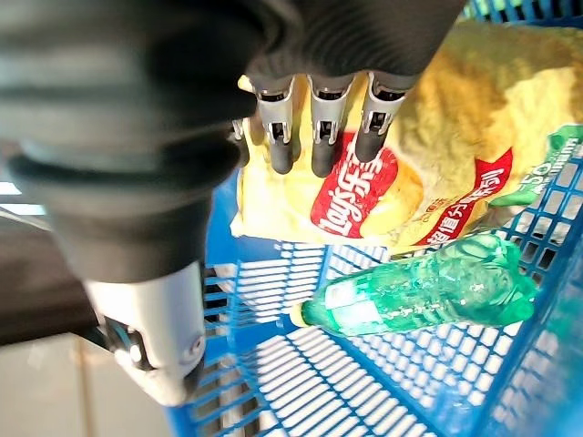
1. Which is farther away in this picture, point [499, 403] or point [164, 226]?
Point [499, 403]
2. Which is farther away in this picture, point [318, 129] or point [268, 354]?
Point [268, 354]
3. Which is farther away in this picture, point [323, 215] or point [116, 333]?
Point [323, 215]
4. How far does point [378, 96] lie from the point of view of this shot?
107 millimetres
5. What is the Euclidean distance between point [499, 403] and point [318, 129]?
250 millimetres
